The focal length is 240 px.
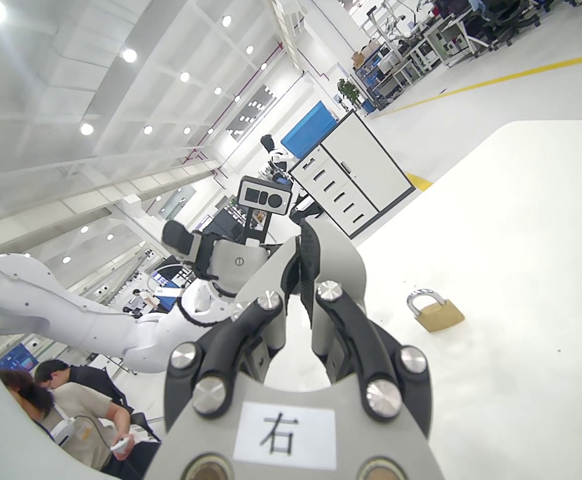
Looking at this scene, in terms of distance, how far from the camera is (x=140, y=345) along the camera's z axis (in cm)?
43.7

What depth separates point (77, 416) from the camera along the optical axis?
2.910ft

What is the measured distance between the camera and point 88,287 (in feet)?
18.815

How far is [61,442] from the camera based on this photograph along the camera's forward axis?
2.458ft

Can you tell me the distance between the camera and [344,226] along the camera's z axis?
7.617ft

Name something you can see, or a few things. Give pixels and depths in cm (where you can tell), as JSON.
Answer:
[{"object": "brass padlock", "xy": [436, 313], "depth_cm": 27.0}, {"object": "white table", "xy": [513, 209]}]

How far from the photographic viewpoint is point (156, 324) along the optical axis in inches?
18.17

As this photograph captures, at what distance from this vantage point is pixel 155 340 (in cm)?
43.4
